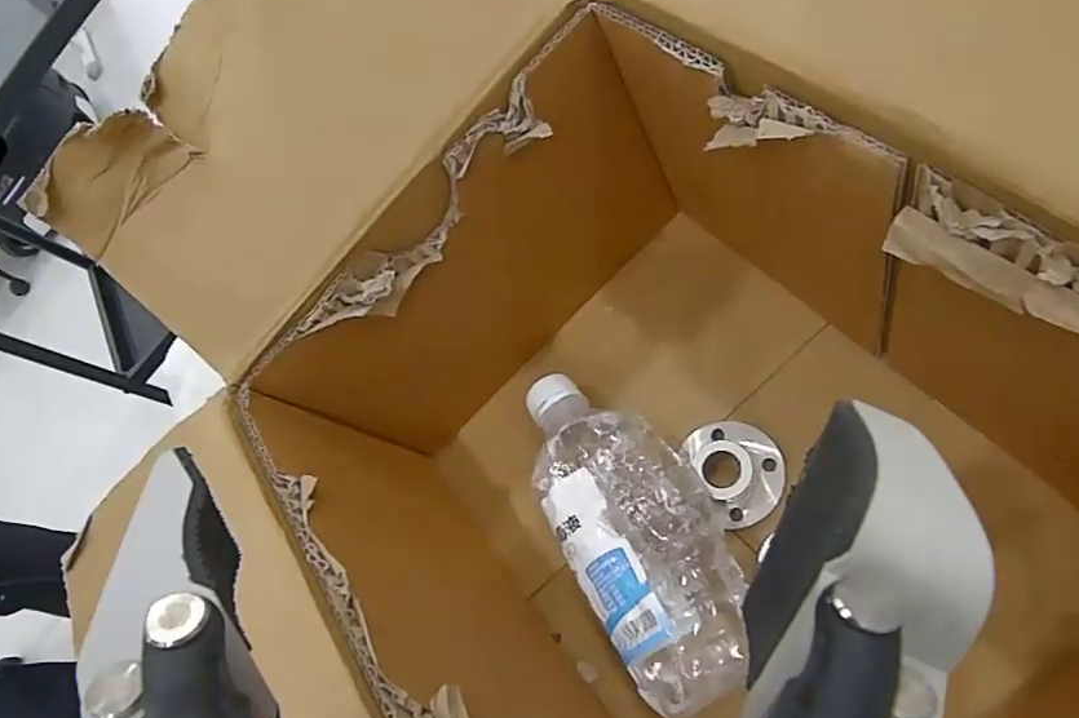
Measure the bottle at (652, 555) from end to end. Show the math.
Physical span ≈ 17.4 cm
Edge pixels: (553, 375), (727, 691)
Span in the image = sqrt((727 - 553)^2 + (691 - 375)^2) = 361 px
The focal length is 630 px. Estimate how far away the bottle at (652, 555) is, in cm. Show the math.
Distance = focal length * physical span / span in the image = 630 * 17.4 / 361 = 30.4 cm
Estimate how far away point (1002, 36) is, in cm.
15.5
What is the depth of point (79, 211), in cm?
27.5
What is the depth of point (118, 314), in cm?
100.1
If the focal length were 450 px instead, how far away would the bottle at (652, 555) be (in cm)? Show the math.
Distance = focal length * physical span / span in the image = 450 * 17.4 / 361 = 21.7 cm
